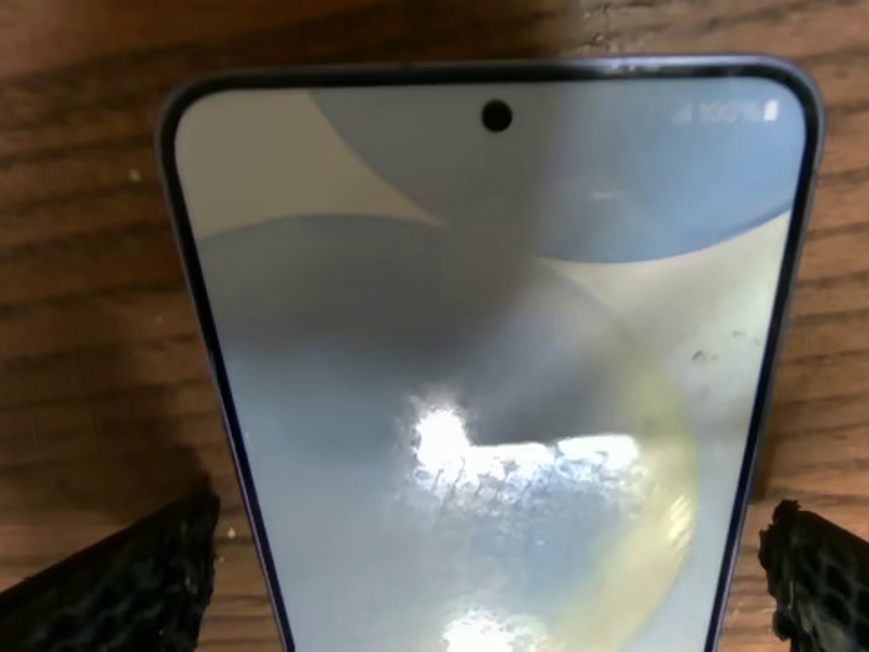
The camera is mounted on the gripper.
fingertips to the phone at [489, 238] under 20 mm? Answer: No.
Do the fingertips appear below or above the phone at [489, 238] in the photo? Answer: Below.
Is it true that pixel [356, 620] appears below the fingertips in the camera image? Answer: Yes.
